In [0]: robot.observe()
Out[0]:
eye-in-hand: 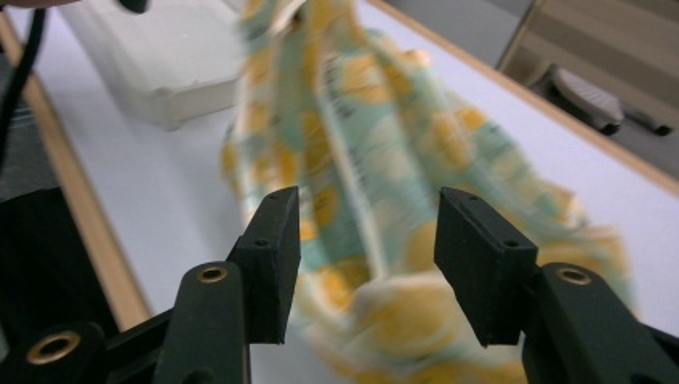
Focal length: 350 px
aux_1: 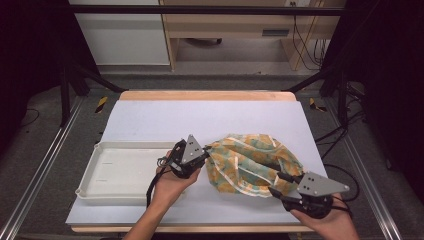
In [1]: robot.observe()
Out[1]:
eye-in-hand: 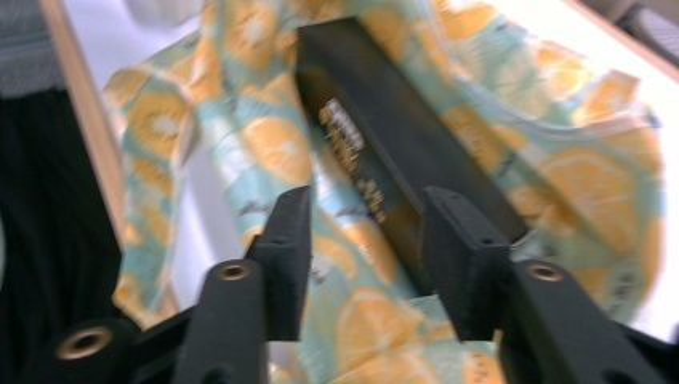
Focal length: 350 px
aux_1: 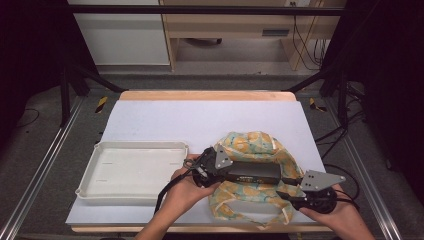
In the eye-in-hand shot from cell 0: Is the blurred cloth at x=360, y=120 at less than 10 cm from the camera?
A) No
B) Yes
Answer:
A) No
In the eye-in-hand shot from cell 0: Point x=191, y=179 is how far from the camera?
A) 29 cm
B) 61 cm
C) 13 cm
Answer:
A) 29 cm
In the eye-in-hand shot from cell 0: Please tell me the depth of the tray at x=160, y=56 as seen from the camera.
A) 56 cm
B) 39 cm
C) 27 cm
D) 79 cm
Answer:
B) 39 cm
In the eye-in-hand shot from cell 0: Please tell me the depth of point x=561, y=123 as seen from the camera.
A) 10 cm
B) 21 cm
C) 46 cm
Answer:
C) 46 cm
